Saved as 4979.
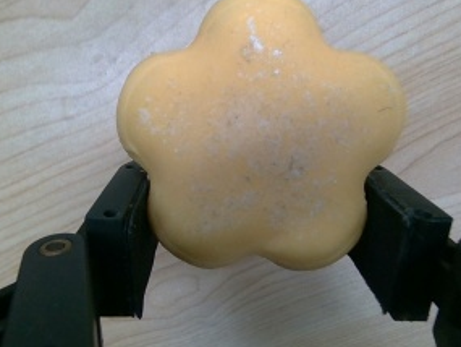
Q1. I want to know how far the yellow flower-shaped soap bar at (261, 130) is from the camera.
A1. ~3.0 inches

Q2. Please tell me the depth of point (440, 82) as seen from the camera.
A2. ~5.4 inches

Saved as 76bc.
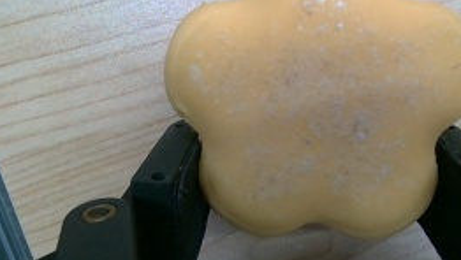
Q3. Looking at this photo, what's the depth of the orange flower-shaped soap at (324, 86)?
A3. ~2.8 inches

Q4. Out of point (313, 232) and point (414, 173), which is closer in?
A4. point (414, 173)

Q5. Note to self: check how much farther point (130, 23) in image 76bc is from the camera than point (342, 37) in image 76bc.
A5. ~1.5 inches

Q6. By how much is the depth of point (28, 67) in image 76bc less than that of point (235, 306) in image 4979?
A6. 1.5 inches

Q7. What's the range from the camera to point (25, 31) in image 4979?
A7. ~5.4 inches

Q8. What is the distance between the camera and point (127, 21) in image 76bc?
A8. ~4.3 inches

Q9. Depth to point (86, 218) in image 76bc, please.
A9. ~2.8 inches

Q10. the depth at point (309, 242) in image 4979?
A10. ~3.3 inches

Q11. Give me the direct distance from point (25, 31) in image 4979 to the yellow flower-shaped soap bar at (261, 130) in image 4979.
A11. ~4.6 inches

